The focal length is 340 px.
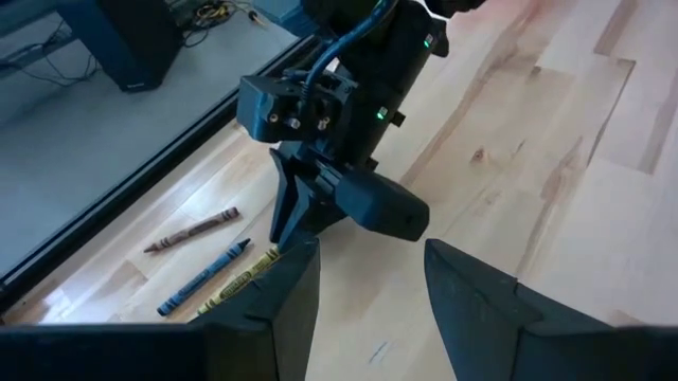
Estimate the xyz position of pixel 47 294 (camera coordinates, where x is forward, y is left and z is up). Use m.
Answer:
(0.309, 0.269, -0.092)

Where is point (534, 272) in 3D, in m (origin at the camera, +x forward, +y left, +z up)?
(0.245, -0.138, -0.057)

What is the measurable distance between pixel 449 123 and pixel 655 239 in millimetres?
189

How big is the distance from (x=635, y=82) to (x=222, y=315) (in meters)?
0.44

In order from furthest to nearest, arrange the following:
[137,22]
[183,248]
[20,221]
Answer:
1. [137,22]
2. [20,221]
3. [183,248]

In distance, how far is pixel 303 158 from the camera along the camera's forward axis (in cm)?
23.9

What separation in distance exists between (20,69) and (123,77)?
1137 millimetres

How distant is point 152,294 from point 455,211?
0.872 feet

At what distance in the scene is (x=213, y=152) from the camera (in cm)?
38.8

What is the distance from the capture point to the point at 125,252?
323 millimetres

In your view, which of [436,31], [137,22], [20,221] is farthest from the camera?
[137,22]

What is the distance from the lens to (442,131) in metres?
0.34

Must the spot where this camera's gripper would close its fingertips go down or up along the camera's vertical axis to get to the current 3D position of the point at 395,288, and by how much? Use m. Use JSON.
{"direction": "down", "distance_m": 0.052}

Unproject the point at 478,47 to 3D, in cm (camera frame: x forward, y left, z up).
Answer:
(42.0, -16.8, 18.1)

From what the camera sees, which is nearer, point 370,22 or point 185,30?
point 370,22

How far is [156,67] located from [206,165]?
2.14 m

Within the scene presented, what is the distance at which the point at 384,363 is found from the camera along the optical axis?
227 millimetres

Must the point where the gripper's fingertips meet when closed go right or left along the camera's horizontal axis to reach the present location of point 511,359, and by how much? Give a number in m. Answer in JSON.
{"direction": "right", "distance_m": 0.020}

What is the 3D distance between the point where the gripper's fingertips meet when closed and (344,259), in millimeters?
172

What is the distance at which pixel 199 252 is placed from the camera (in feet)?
1.01

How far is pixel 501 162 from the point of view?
30.9 cm

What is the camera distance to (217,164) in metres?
0.37

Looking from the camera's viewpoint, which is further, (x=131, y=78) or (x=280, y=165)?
(x=131, y=78)

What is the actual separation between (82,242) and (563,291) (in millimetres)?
422

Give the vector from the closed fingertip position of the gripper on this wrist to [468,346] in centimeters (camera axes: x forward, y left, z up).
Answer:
(-3.3, -1.8, -1.5)

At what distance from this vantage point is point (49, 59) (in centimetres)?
249.7

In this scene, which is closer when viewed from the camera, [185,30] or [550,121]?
[550,121]
